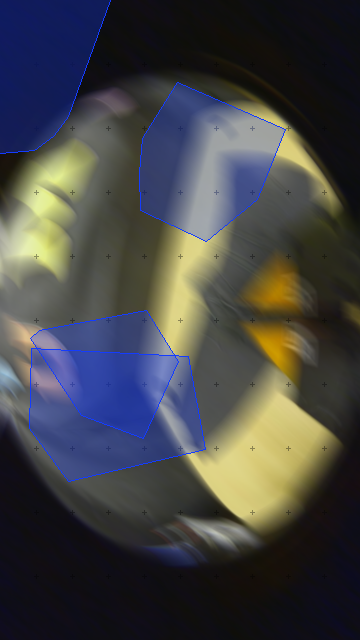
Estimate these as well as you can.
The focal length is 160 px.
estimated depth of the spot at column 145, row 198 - 15.7 in
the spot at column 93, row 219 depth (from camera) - 12.7 in
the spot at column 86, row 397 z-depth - 20.6 in
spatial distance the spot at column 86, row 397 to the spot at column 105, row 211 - 27.8 in
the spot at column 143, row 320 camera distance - 23.6 in
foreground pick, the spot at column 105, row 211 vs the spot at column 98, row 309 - the spot at column 105, row 211
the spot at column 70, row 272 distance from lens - 13.2 in
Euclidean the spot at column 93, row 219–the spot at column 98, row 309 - 10.9 in
